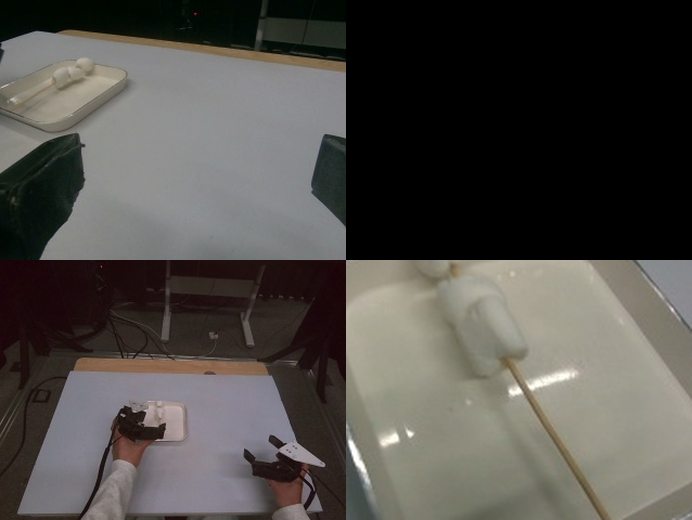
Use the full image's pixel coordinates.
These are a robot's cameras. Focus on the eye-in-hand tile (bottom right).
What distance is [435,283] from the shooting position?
0.19 m

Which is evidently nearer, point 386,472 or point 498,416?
point 386,472

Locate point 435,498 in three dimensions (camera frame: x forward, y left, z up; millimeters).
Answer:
(146, 31, -39)

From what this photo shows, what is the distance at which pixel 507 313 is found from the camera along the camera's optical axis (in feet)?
0.52

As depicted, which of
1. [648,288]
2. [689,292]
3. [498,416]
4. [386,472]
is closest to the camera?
[386,472]

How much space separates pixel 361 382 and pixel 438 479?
51 mm

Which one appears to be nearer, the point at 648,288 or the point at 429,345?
the point at 429,345

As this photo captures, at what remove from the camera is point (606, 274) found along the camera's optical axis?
0.21 metres

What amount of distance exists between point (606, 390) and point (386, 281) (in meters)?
0.11

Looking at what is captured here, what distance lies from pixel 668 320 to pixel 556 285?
0.06m

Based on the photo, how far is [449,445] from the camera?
15.6cm

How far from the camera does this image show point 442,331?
0.18m

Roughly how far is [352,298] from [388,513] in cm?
9.7

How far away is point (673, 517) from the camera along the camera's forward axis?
148mm

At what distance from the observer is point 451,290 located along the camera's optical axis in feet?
0.55

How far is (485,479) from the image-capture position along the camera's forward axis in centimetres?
15.4

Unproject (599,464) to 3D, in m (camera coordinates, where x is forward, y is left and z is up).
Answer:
(0.167, -0.032, -0.030)
